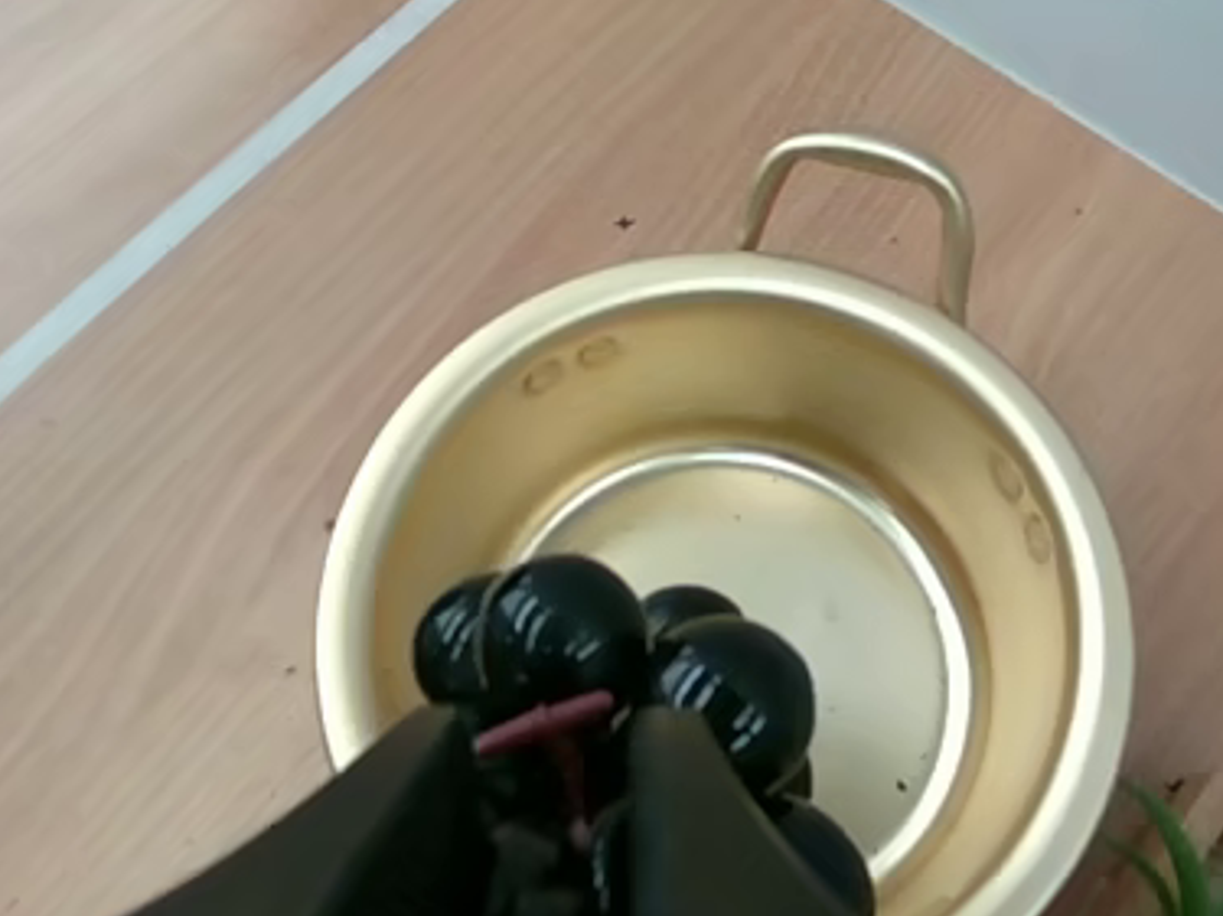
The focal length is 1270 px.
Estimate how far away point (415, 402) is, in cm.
27.6
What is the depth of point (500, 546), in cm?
31.0
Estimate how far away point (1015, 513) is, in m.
0.27
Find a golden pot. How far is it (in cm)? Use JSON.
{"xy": [758, 425], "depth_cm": 30.8}
